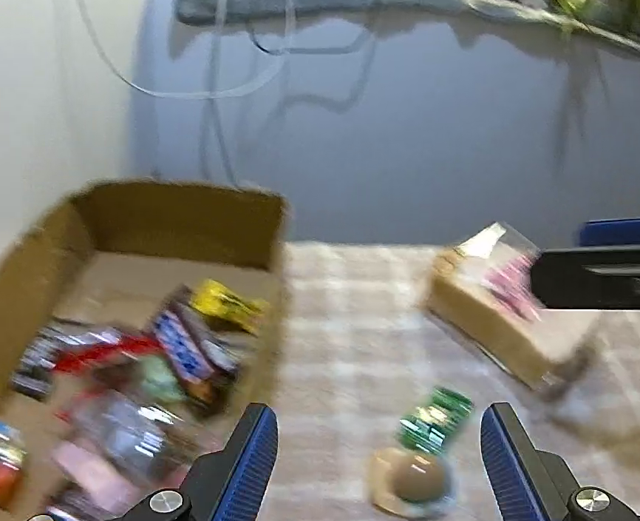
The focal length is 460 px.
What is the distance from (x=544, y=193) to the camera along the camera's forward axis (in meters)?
0.776

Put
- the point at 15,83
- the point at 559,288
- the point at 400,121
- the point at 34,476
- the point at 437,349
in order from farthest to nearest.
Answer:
the point at 400,121, the point at 15,83, the point at 437,349, the point at 34,476, the point at 559,288

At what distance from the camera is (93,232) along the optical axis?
32.4 centimetres

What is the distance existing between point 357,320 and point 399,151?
0.506 meters

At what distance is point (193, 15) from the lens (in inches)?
22.98

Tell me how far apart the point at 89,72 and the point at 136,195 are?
0.828ft

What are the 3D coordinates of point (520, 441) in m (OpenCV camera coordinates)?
(0.045, 0.041, 0.090)

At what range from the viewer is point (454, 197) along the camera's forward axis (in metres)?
0.785

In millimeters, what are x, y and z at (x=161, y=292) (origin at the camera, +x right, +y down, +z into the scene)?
(-110, 20, 300)

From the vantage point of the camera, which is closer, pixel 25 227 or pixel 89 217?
pixel 89 217

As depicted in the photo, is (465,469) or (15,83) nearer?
(465,469)

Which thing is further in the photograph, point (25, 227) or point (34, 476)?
point (25, 227)

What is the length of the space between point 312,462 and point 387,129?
1.977 feet

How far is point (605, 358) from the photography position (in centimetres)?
27.2

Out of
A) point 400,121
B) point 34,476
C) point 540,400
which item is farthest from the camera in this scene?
point 400,121

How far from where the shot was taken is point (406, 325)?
0.962 ft

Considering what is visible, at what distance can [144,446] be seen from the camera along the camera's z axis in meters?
0.183

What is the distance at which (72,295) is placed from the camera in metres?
0.289

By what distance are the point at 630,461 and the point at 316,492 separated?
186mm

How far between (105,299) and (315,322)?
0.147 m

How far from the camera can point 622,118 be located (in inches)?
26.70

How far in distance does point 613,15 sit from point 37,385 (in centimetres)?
89.6

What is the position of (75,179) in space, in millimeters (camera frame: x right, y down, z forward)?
(-273, -93, 450)
